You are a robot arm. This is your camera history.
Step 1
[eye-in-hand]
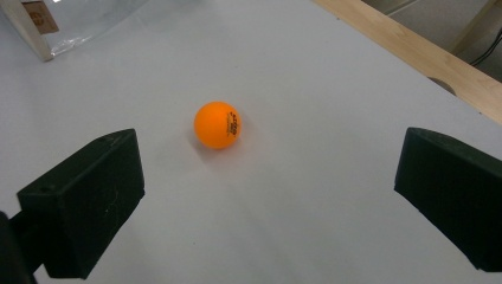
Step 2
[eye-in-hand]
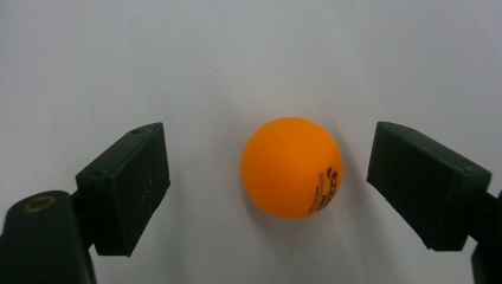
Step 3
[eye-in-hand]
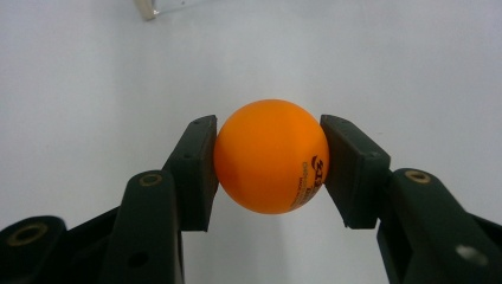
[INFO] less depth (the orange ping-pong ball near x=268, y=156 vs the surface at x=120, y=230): the surface at x=120, y=230
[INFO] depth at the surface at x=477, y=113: 194 millimetres
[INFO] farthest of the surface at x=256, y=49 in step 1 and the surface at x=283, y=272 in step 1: the surface at x=256, y=49 in step 1
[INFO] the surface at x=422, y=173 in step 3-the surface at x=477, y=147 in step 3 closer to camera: the surface at x=422, y=173 in step 3
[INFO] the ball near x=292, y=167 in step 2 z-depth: 87 millimetres
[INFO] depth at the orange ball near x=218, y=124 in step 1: 205 millimetres
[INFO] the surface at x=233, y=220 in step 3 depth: 196 millimetres
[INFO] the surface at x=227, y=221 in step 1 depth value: 199 millimetres
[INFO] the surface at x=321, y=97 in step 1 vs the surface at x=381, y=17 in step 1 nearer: the surface at x=321, y=97 in step 1
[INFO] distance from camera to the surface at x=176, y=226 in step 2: 124 millimetres
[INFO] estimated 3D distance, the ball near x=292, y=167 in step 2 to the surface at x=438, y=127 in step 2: 86 millimetres
